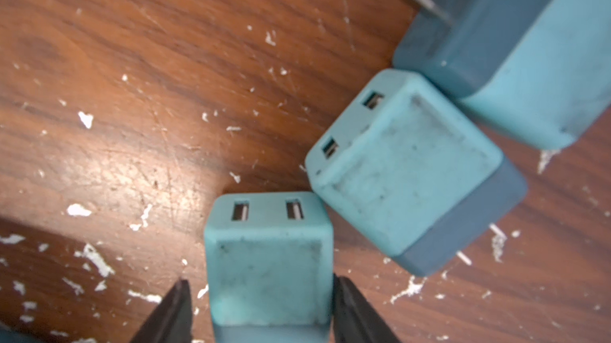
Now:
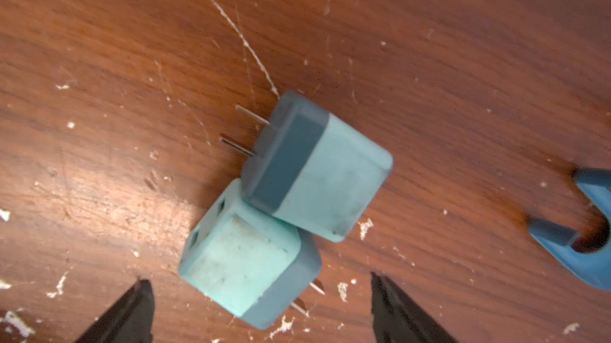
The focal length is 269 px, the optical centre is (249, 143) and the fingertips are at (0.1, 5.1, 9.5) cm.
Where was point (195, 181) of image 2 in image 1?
[322, 78]
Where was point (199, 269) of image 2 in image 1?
[351, 179]
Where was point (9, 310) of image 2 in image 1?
[88, 243]
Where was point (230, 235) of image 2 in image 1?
[403, 128]
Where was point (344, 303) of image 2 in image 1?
[497, 264]
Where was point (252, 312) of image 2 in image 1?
[415, 250]
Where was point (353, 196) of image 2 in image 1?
out of view
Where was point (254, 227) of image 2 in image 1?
[442, 115]
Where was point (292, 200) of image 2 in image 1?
[513, 69]
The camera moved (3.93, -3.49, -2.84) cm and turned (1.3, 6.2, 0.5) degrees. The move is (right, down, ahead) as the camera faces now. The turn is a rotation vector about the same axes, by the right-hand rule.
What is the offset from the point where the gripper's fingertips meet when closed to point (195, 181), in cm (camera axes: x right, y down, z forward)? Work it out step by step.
Same point in image 1: (322, 78)
Lens distortion: small
Without the rotation = (322, 78) rotated by (-1.3, -6.2, -0.5) degrees = (291, 85)
Parallax in x = 291 − 195 = 96 px
Pixels from centre = 291 − 249 = 42 px
Depth = (focal length × move right − pixels from centre × move ahead) / parallax = (269 × 3.93 − 42 × (-2.84)) / 96 = (1057.17 − (-119.28)) / 96 = 1176.45 / 96 = 12.3 cm
Right of the camera ≈ -2.4 cm
Down from the camera ≈ 1.6 cm
Offset = (right, down, depth) − fingertips = (-2.4, 1.6, 12.3) − (0.1, 5.1, 9.5) = (-2.5, -3.5, 2.8) cm
Between the fingers? no
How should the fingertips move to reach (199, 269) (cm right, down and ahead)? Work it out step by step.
Same point in image 1: (351, 179)
Lens distortion: small
Without the rotation = (351, 179) rotated by (-1.3, -6.2, -0.5) degrees = (319, 183)
Parallax in x = 319 − 199 = 120 px
Pixels from centre = 319 − 249 = 70 px
Depth = (focal length × move right − pixels from centre × move ahead) / parallax = (269 × 3.93 − 70 × (-2.84)) / 120 = (1057.17 − (-198.8)) / 120 = 1255.97 / 120 = 10.5 cm
Right of the camera ≈ -1.9 cm
Down from the camera ≈ 4.6 cm
Offset = (right, down, depth) − fingertips = (-1.9, 4.6, 10.5) − (0.1, 5.1, 9.5) = (-2.0, -0.5, 1.0) cm
Between the fingers? maybe
